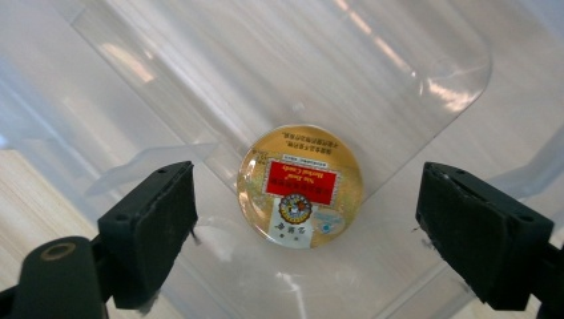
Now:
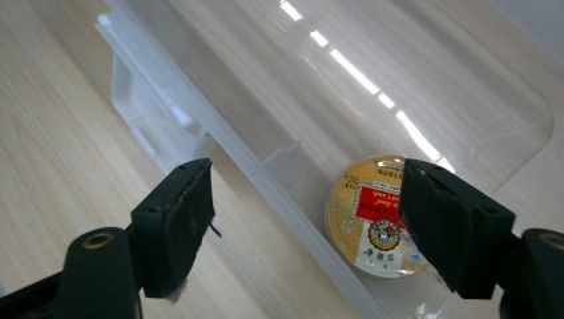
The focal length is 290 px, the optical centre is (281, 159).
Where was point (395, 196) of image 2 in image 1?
[308, 170]
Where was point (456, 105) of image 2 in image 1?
[387, 54]
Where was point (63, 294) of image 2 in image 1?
on the gripper
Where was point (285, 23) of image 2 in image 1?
out of view
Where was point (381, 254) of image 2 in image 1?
[292, 228]
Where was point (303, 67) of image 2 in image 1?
[213, 17]
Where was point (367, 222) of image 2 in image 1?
[278, 197]
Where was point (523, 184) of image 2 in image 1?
[450, 139]
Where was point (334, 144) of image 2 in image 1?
[253, 108]
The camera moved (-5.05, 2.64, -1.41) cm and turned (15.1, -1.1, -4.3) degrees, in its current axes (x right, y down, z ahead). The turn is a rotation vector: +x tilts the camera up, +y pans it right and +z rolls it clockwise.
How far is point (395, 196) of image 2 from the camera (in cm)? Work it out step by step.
Same point in image 1: (308, 170)
Lens distortion: small
Without the rotation = (308, 170) rotated by (-15.1, 1.1, 4.3) degrees = (311, 252)
Disparity in x = 311 − 395 = -84 px
Pixels from centre = 311 − 281 = 30 px
Depth = (focal length × move right − pixels from centre × move ahead) ÷ disparity = (290 × (-5.05) − 30 × (-1.41)) ÷ (-84) = (-1464.5 − (-42.3)) ÷ (-84) = -1422.2 ÷ (-84) = 16.9 cm
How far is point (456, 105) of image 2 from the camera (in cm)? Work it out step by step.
Same point in image 1: (387, 54)
Lens distortion: small
Without the rotation = (387, 54) rotated by (-15.1, 1.1, 4.3) degrees = (392, 142)
Disparity in x = 392 − 456 = -64 px
Pixels from centre = 392 − 281 = 111 px
Depth = (focal length × move right − pixels from centre × move ahead) ÷ disparity = (290 × (-5.05) − 111 × (-1.41)) ÷ (-64) = (-1464.5 − (-156.51)) ÷ (-64) = -1307.99 ÷ (-64) = 20.4 cm
